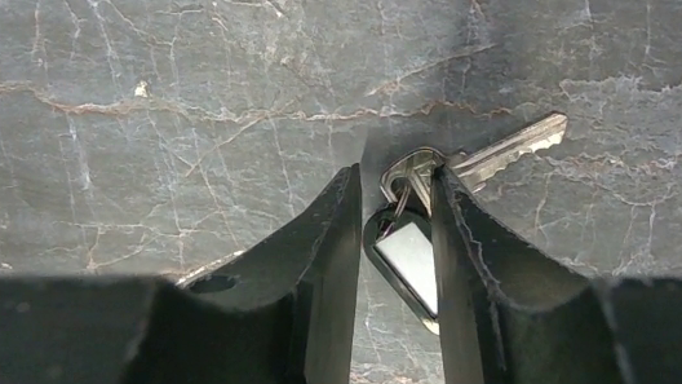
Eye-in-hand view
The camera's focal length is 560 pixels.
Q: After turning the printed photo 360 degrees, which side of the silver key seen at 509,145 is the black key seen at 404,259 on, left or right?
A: left
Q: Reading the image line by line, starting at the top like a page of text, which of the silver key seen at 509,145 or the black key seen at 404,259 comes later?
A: the black key
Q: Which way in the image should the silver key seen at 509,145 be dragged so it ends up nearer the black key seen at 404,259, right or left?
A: left
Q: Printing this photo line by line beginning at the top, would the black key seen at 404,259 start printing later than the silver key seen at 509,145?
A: yes
